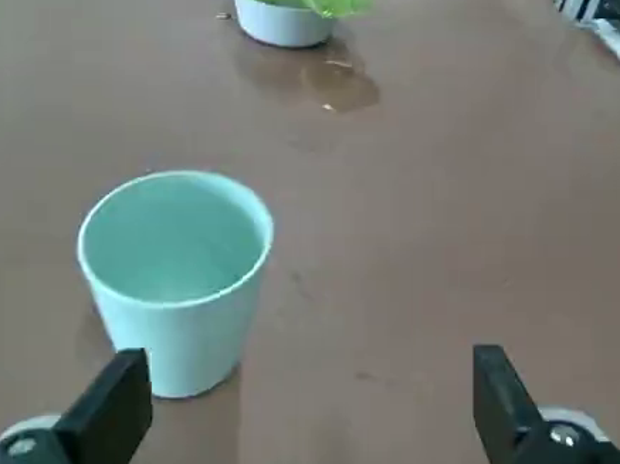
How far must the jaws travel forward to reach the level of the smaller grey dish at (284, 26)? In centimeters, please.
about 39.2 centimeters
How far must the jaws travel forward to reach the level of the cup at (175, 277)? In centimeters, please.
about 11.9 centimeters
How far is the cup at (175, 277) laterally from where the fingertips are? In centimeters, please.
left: 7.8 centimeters
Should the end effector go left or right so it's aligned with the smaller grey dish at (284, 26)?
left
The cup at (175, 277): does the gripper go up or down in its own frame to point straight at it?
down
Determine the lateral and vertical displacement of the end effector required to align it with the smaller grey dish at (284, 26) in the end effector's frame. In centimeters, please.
left: 5.3 centimeters, then up: 13.6 centimeters
